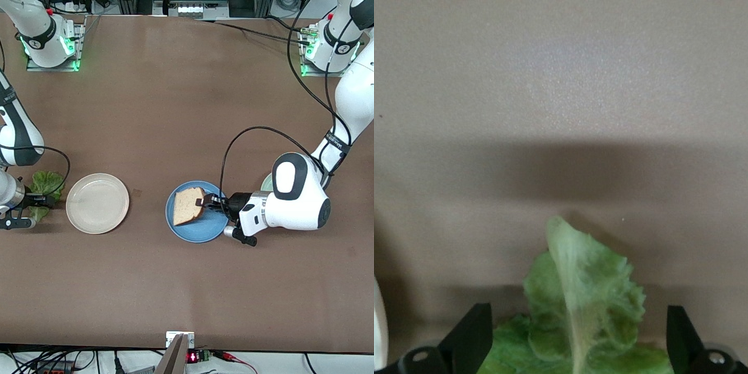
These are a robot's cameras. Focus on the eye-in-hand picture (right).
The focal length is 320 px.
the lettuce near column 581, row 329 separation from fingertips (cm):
1
